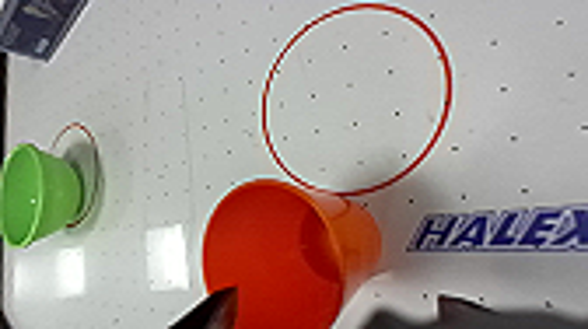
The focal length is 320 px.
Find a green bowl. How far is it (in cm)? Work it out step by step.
Pixel: (43, 194)
Endpoints: (40, 152), (40, 236)
Apparent size = 236 − 152 = 84 px
True size ≈ 8.3 cm
Distance from the camera = focal length × true size ÷ apparent size = 320 × 8.3 ÷ 84 = 31.6 cm
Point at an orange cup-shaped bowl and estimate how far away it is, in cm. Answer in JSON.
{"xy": [292, 239], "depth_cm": 19.1}
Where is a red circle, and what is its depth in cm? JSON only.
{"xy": [376, 190], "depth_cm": 18.8}
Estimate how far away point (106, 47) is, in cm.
36.3
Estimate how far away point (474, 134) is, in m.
0.163
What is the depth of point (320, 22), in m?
0.218
